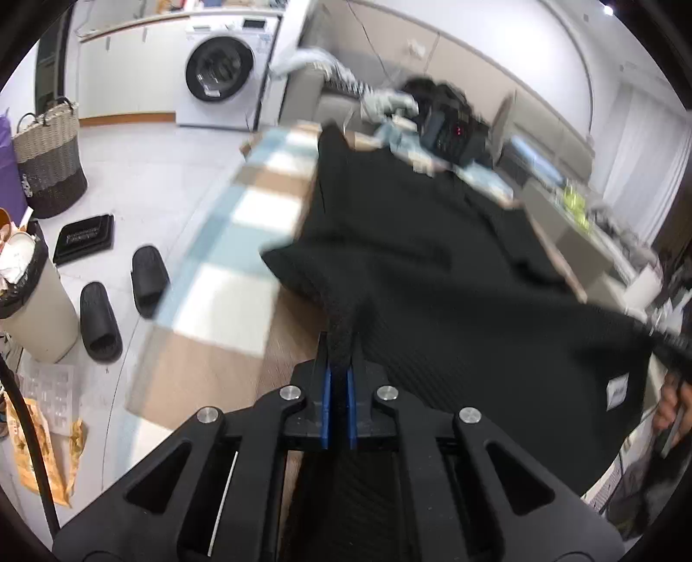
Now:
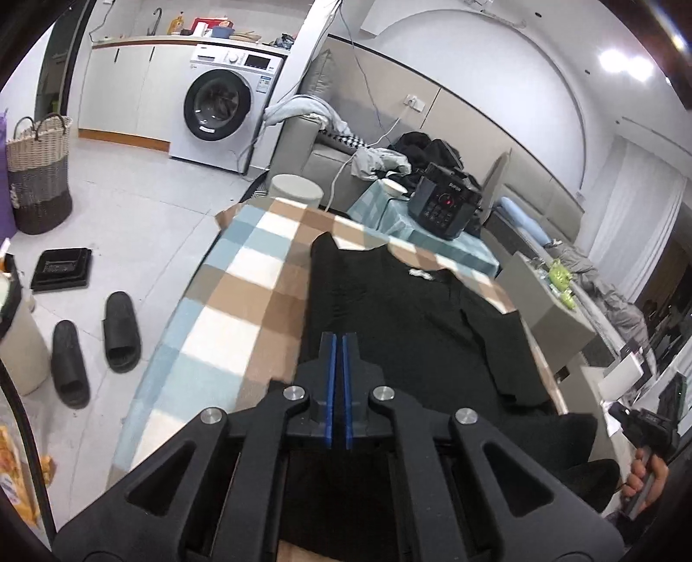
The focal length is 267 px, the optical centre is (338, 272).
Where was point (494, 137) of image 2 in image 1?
[498, 79]
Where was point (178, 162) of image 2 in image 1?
[187, 129]
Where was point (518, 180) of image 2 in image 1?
[526, 119]
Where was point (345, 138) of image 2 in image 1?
[350, 87]
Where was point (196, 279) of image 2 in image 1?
[239, 171]
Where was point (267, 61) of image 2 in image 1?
[264, 22]
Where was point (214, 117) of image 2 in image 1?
[218, 82]
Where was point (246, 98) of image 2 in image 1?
[248, 60]
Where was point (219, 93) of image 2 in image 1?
[219, 60]
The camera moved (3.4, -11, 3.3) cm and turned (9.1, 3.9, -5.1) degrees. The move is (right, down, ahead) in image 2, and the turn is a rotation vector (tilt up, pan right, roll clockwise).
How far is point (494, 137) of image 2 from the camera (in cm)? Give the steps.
Same point in image 1: (498, 79)
Lens distortion: too large to triangulate
Depth by eye ≈ 241.5 cm
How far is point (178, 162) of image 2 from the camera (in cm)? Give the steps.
Same point in image 1: (187, 129)
Lens distortion: too large to triangulate
Depth by eye ≈ 164.6 cm
